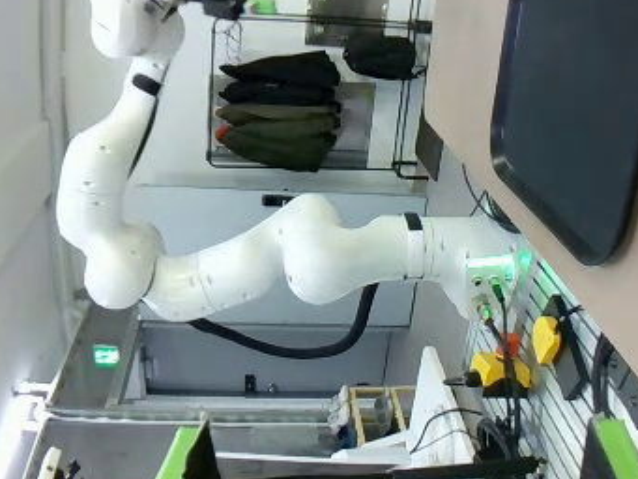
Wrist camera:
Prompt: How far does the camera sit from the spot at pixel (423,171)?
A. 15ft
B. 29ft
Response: A

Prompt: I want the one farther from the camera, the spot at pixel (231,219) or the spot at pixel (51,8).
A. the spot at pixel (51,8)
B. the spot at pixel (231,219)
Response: B

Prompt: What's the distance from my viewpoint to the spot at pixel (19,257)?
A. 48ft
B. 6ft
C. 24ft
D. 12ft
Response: D

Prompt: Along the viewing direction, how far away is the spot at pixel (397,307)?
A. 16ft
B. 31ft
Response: A

